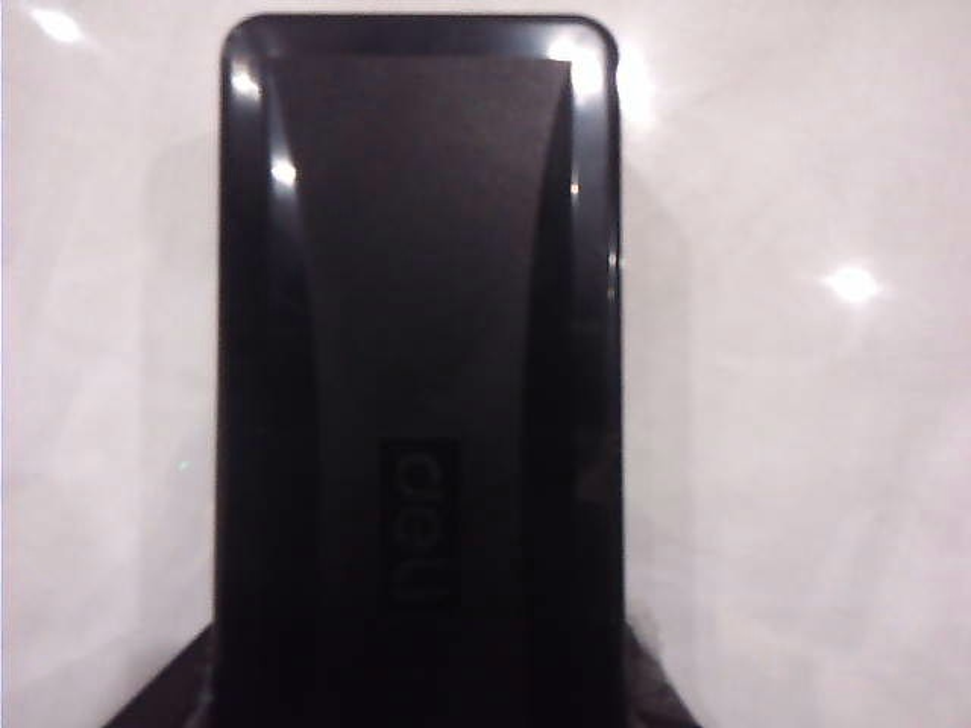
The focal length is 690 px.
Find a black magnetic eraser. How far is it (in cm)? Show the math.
Location: (417, 304)
Opposite edges: (220, 371), (619, 371)
Size in pixels = 619 − 220 = 399 px
Real size ≈ 4.7 cm
Depth = focal length × real size ÷ size in pixels = 690 × 4.7 ÷ 399 = 8.1 cm
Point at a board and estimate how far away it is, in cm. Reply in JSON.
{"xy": [424, 334], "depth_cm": 8.1}
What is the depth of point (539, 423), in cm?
8.0
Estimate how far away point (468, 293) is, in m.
0.081
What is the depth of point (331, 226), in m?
0.081
